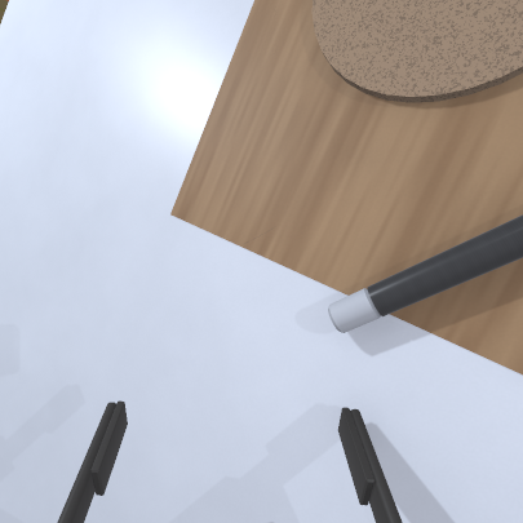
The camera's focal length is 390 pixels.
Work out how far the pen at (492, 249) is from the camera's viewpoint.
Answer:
107 mm
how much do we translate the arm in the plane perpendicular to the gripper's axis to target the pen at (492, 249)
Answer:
71 mm right; 59 mm up
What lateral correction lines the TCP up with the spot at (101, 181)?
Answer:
73 mm left
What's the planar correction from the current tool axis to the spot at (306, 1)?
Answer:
27 mm right; 129 mm up
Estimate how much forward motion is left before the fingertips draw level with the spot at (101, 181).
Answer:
114 mm
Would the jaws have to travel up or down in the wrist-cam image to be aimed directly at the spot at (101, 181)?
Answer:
up
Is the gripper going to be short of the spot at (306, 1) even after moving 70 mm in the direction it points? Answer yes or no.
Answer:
yes
